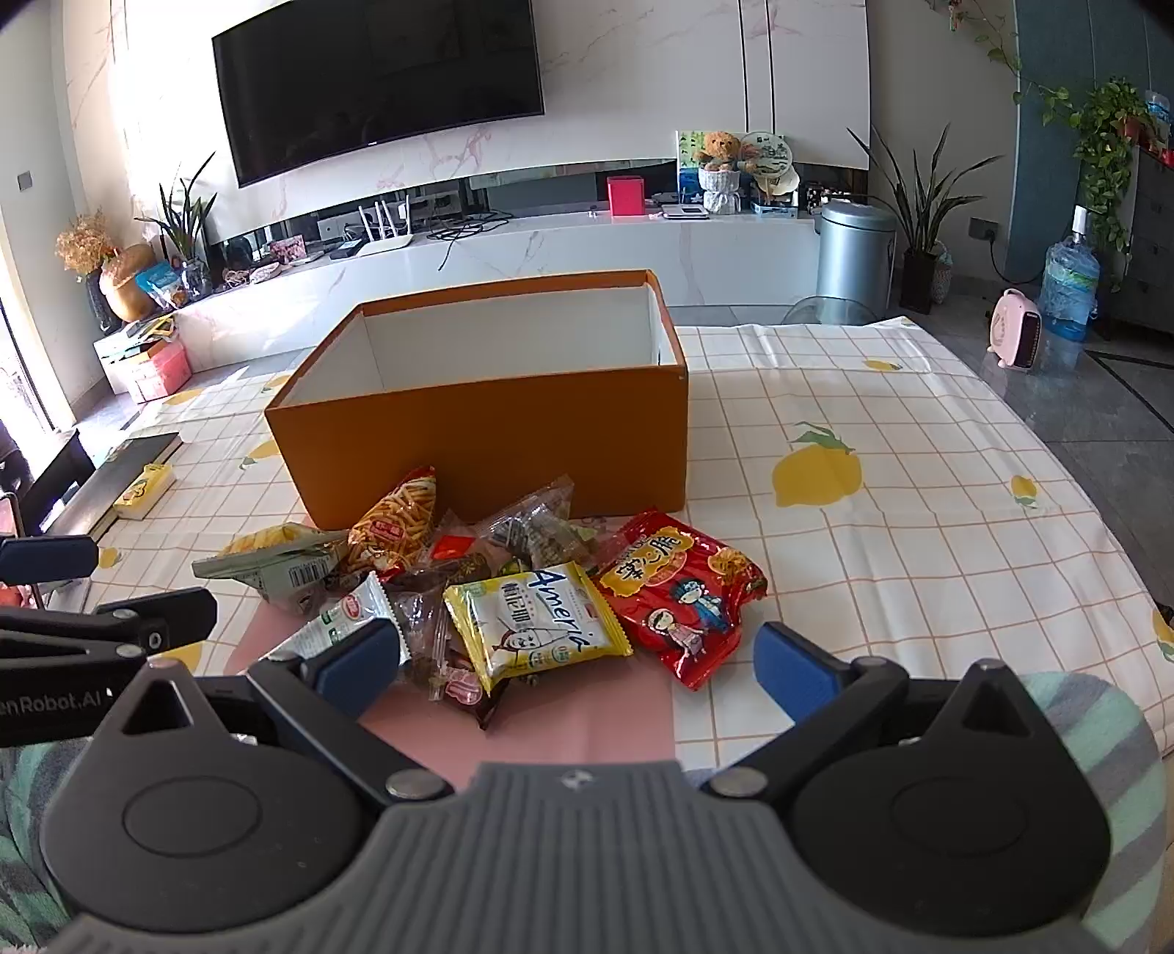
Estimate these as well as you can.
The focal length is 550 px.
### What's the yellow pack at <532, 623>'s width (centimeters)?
approx. 8 cm

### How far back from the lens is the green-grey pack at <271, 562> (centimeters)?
approx. 30 cm

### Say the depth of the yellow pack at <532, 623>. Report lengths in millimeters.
approx. 287 mm

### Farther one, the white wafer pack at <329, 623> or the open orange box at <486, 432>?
the open orange box

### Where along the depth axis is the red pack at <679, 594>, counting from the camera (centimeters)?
approx. 30 cm

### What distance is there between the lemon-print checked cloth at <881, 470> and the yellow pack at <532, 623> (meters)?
approx. 0.31 m

